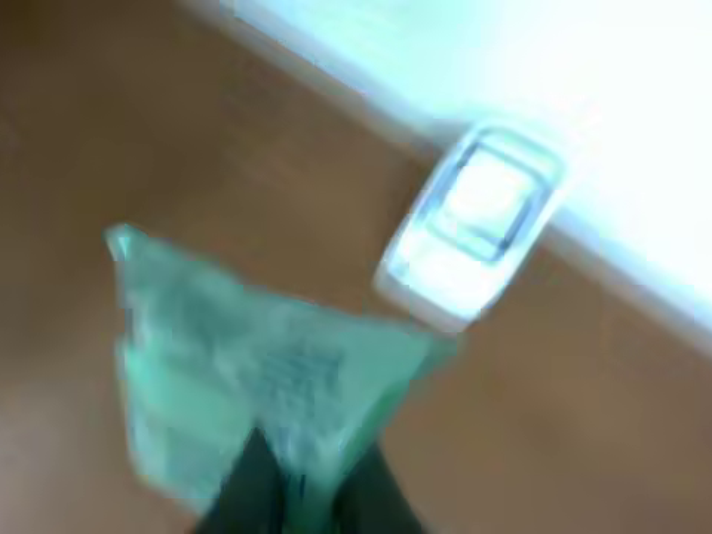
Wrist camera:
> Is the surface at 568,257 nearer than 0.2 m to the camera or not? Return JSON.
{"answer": false}
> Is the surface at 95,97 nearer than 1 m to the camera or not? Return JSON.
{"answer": true}
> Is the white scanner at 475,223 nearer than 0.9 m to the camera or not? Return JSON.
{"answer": true}
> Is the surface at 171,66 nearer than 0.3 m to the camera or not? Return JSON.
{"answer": false}
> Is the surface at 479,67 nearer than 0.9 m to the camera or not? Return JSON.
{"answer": true}
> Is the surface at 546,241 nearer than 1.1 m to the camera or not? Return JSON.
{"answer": true}
